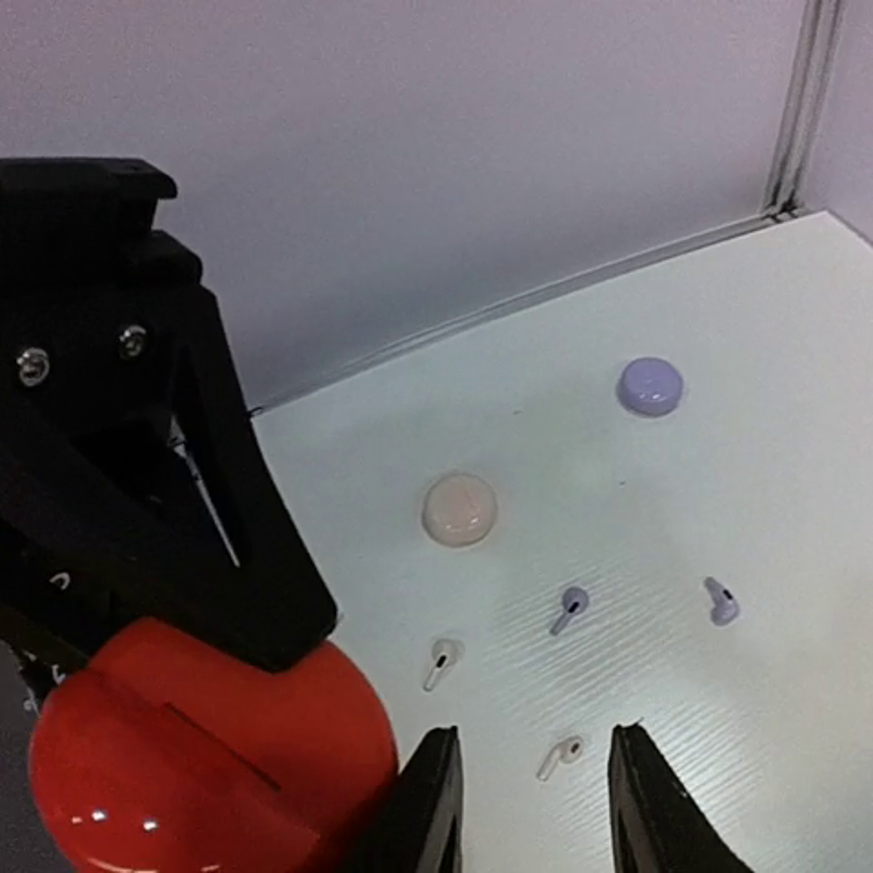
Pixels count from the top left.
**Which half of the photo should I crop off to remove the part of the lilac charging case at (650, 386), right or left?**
right

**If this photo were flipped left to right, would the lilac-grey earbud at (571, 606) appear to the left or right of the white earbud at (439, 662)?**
left

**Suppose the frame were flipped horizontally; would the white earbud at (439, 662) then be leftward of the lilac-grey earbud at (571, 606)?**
no

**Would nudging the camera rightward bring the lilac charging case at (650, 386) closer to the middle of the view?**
yes

